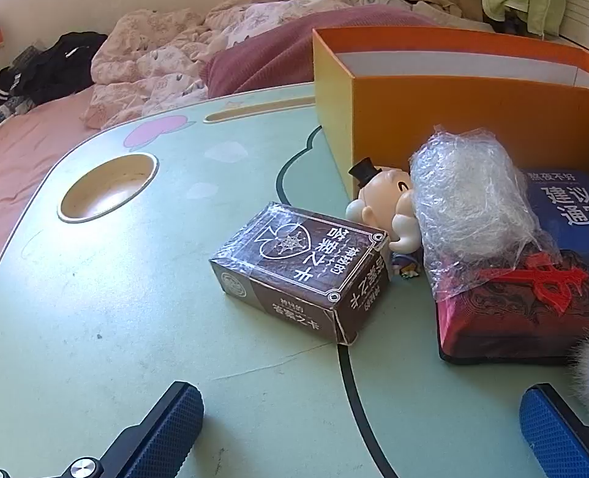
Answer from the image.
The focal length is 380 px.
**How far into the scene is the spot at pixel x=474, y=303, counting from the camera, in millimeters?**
It's about 109 millimeters away.

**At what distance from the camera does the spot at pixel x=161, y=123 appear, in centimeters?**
The camera is 30.1 centimeters from the spot at pixel x=161, y=123.

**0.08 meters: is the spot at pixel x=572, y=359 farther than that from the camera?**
yep

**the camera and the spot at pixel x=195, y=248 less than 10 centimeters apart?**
nope

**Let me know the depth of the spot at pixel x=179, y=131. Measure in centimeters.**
Estimated at 28.0 centimeters.

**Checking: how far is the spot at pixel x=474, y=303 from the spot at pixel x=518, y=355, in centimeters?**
Estimated: 2.7 centimeters.

